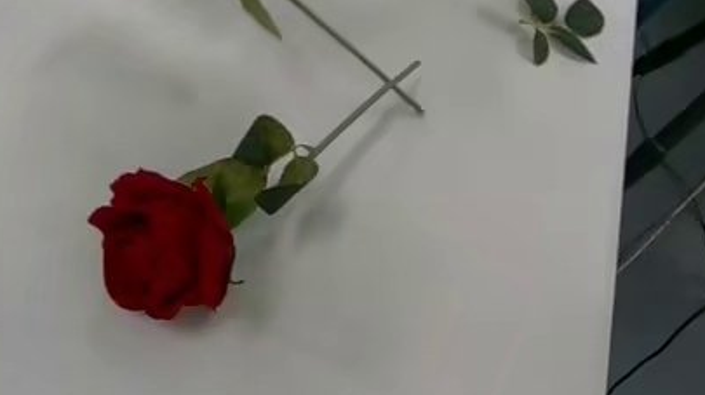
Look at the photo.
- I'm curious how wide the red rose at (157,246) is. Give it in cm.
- about 7 cm
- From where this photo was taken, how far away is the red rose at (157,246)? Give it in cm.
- about 34 cm
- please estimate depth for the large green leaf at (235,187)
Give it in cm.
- about 40 cm
